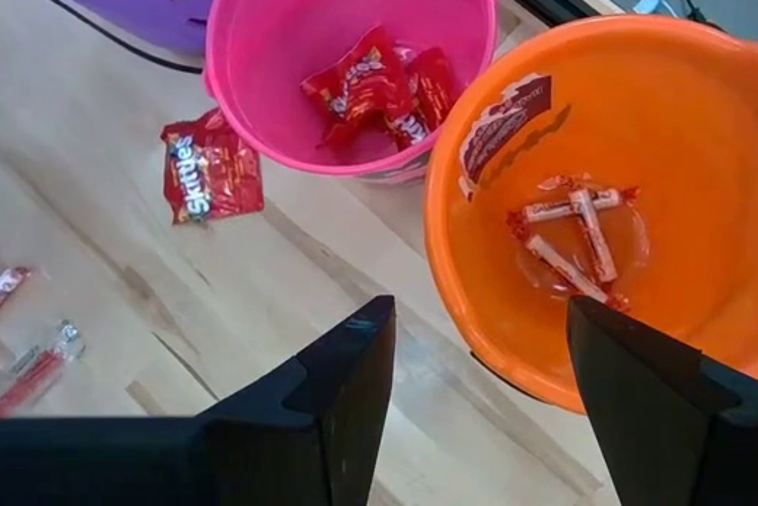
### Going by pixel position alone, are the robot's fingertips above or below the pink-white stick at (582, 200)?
below

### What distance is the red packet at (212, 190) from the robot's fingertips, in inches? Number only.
12.0

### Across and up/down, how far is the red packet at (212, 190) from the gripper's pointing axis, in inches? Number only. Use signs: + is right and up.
[-7.2, -1.2]

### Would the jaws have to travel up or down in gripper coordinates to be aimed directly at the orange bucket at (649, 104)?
up

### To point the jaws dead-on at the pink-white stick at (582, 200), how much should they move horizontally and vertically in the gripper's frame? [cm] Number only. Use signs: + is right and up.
[7.3, -2.6]

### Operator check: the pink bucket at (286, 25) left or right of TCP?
left

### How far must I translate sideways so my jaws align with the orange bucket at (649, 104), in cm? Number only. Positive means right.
8.8

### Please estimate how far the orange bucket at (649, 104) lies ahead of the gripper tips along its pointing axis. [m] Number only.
0.149

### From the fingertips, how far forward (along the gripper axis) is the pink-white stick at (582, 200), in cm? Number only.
19.5

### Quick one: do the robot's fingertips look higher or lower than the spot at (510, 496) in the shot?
higher

